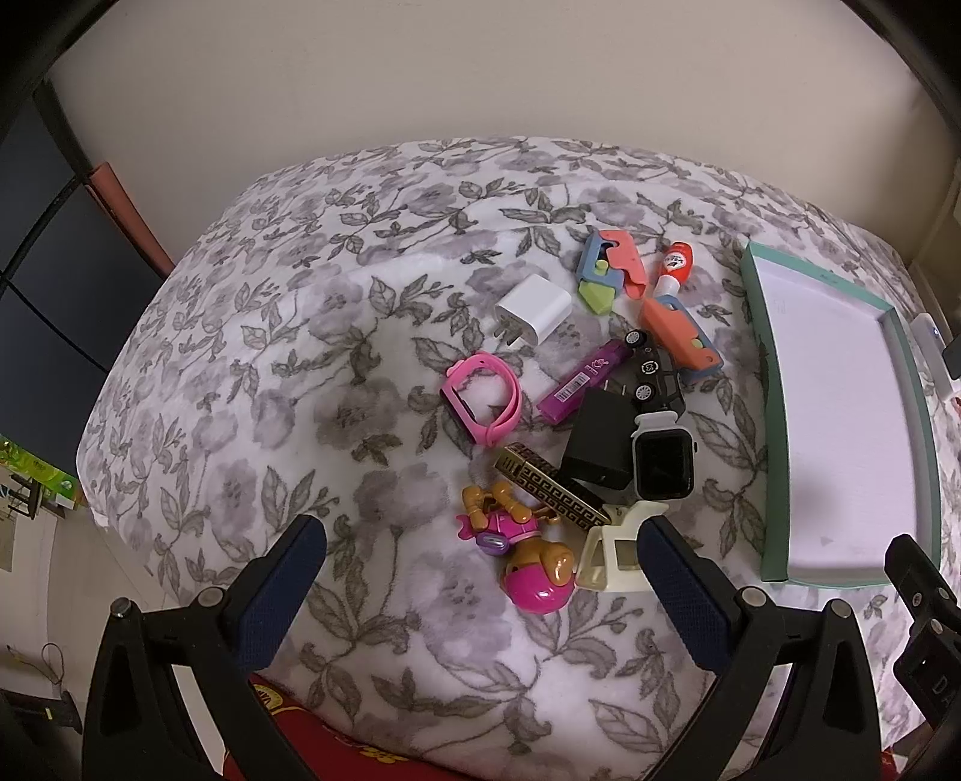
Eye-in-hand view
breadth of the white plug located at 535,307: 5.6 cm
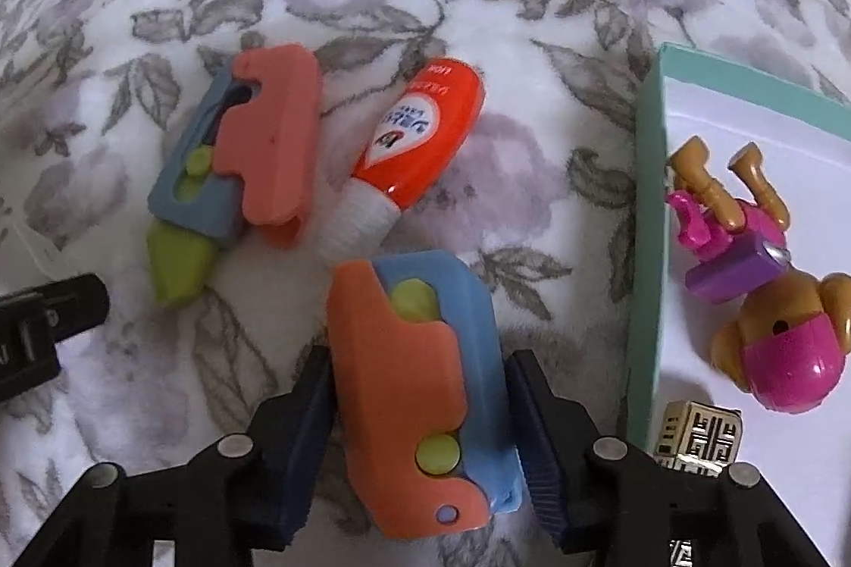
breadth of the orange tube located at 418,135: 2.2 cm
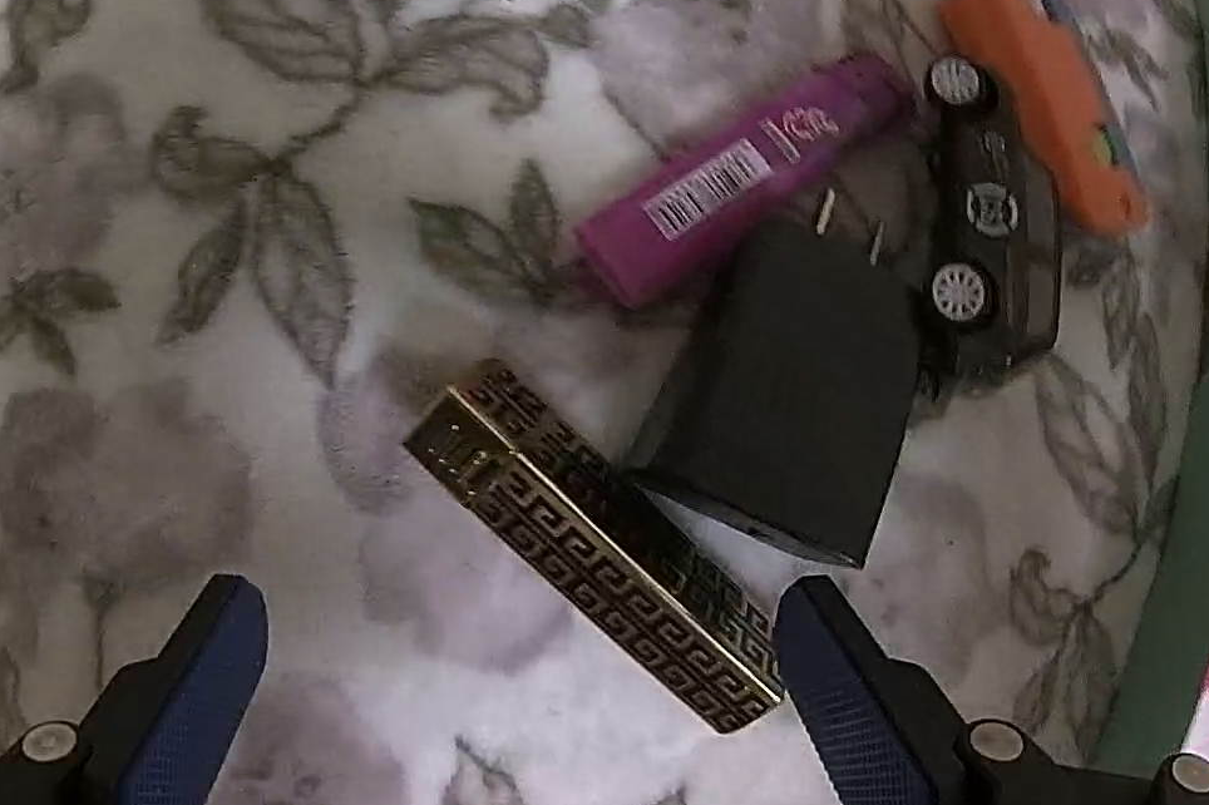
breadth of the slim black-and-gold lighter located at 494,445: 2.3 cm
